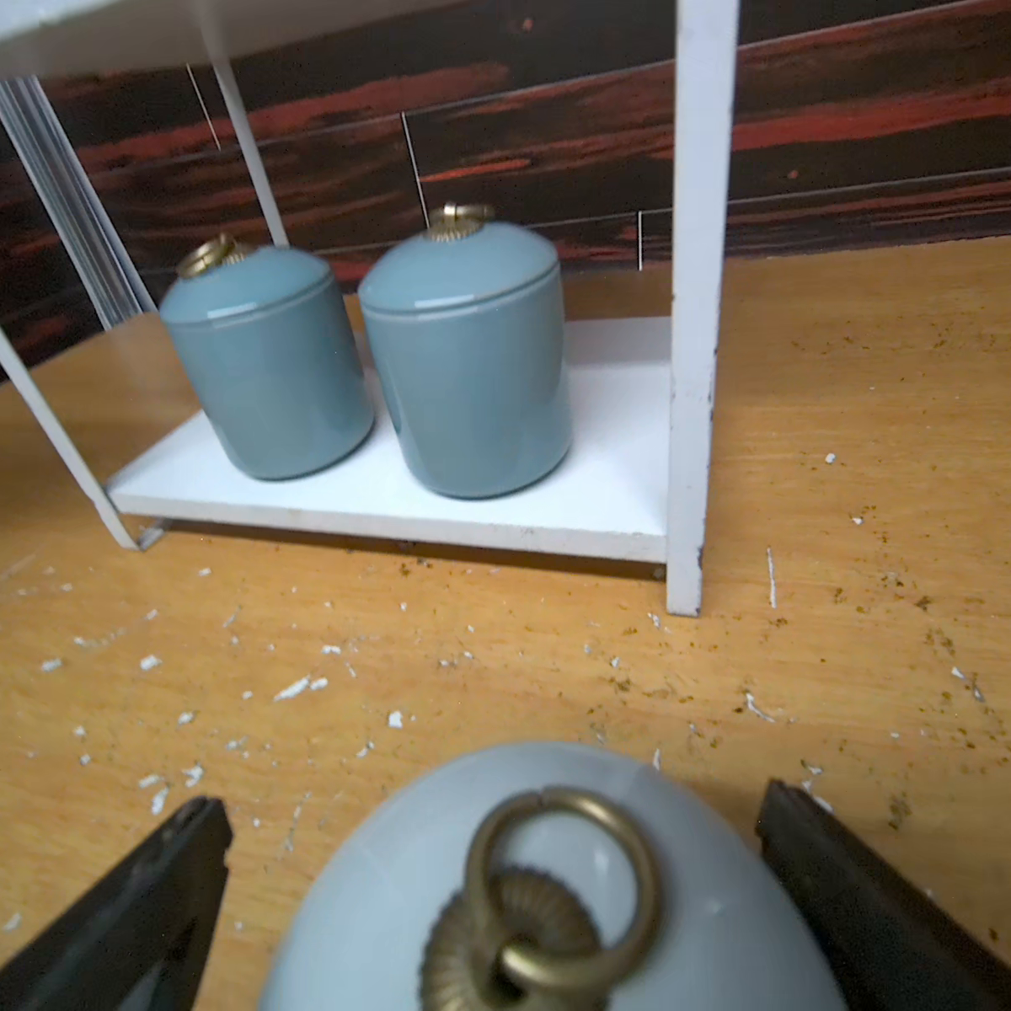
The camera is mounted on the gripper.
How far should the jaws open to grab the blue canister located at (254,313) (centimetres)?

Close to 7.2 centimetres.

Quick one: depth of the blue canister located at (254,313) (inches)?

It's 9.0 inches away.

